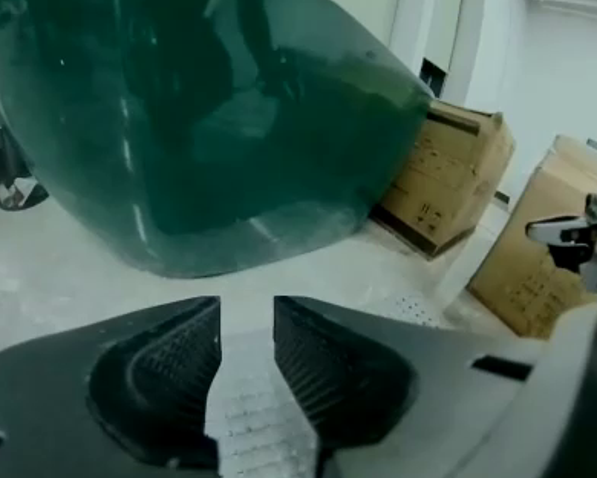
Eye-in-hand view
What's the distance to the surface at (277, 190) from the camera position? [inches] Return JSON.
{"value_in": 15.3}
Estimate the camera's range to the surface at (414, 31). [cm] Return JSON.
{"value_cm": 96.4}
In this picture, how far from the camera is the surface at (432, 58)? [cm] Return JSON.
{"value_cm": 134.7}
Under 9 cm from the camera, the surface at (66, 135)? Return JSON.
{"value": false}
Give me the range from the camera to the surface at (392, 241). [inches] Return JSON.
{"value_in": 36.4}
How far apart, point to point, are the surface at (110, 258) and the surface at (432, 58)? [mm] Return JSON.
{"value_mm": 2213}
